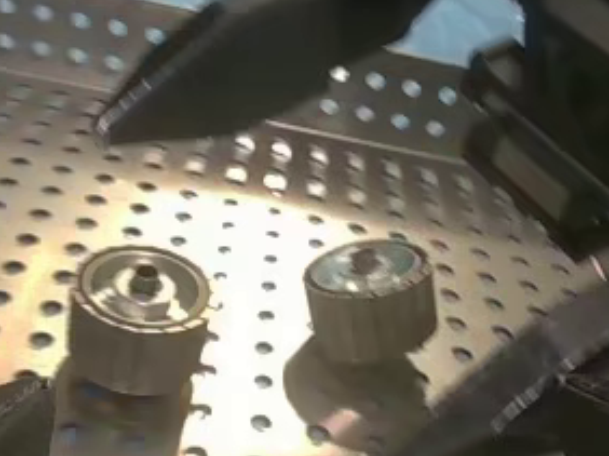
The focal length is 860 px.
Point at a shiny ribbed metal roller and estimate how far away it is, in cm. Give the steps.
Location: (370, 292)
Opposite edges: (309, 311), (430, 291)
Apparent size = √((430 - 309)² + (311 - 291)²) = 123 px
True size ≈ 3.3 cm
Distance = focal length × true size / apparent size = 860 × 3.3 / 123 = 23.1 cm
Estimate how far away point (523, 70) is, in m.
0.161
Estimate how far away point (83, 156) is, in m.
0.303
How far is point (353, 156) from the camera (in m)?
0.330
